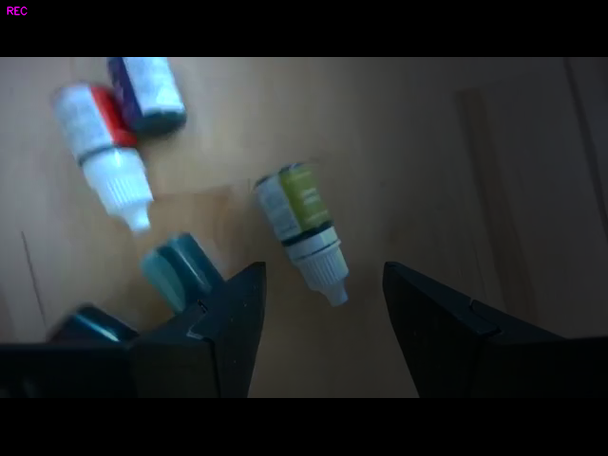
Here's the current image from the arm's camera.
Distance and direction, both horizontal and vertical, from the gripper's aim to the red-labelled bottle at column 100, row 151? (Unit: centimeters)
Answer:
The offset is 7.3cm to the left and 4.4cm up.
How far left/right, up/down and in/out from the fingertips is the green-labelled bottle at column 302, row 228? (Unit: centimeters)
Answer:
Travel 1.1cm to the left, 2.2cm up and 0.6cm back.
